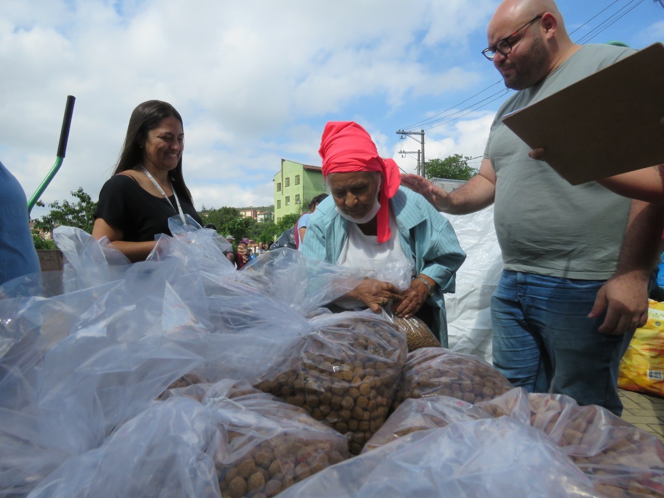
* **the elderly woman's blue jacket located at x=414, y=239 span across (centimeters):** 47
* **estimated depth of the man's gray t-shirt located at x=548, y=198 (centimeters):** 156
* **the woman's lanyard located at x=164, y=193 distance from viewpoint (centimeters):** 196
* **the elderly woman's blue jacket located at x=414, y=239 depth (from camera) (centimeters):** 166
